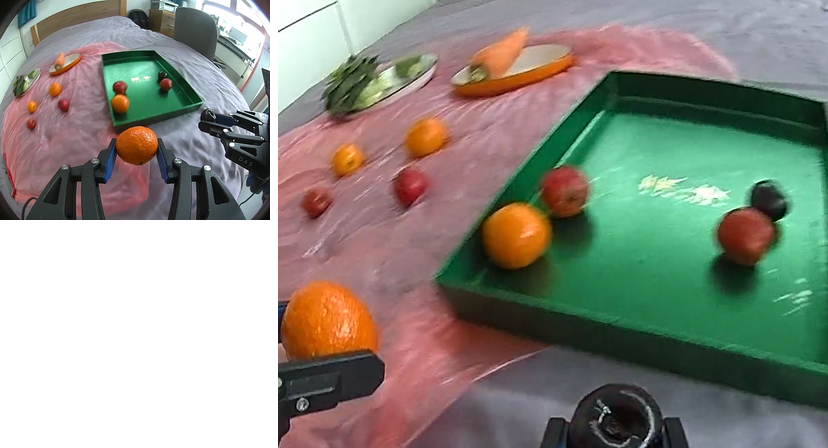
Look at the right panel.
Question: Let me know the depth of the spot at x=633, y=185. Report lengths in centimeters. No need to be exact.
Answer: 31

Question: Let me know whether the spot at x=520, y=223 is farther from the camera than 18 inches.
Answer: No

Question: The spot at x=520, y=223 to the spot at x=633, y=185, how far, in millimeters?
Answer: 100

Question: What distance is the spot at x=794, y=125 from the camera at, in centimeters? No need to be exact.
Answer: 35

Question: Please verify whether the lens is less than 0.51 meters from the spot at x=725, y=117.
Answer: Yes

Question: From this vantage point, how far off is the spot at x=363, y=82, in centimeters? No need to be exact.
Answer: 60

